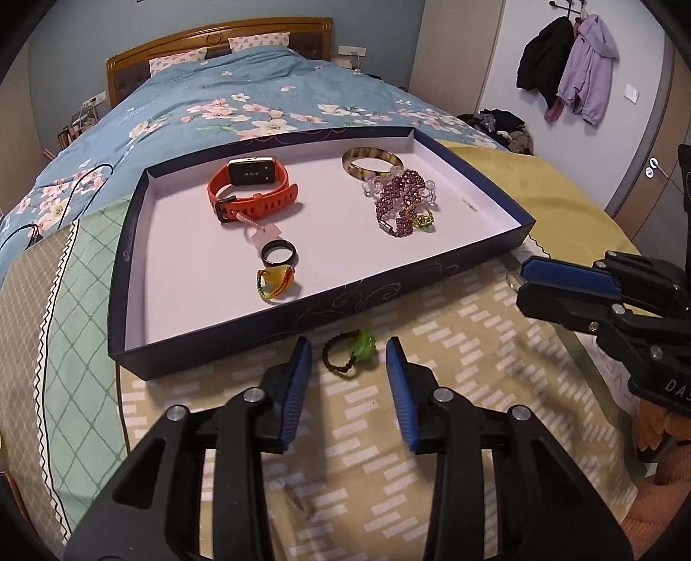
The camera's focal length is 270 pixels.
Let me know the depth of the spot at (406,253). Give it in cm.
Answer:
Approximately 18.0 centimeters.
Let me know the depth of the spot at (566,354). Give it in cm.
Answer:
Approximately 13.8 centimeters.
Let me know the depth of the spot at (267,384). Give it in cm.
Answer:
Approximately 8.8 centimeters.
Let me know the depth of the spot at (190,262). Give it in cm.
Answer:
Approximately 15.3 centimeters.
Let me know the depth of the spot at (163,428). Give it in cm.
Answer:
Approximately 5.5 centimeters.
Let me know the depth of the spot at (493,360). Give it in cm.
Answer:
Approximately 13.4 centimeters.
